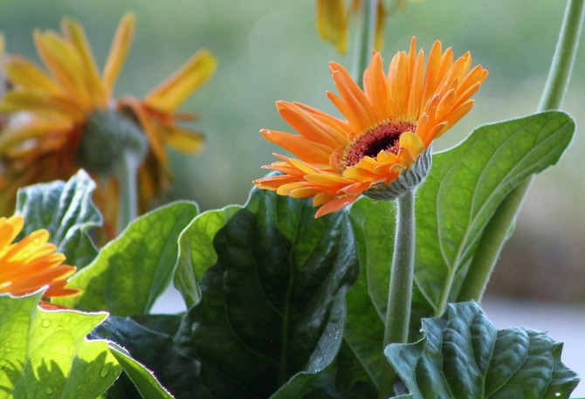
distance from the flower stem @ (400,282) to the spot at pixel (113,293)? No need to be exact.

16 centimetres

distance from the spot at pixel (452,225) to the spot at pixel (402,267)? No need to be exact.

8 centimetres

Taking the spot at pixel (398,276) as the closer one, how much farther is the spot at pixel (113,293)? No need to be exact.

12 centimetres

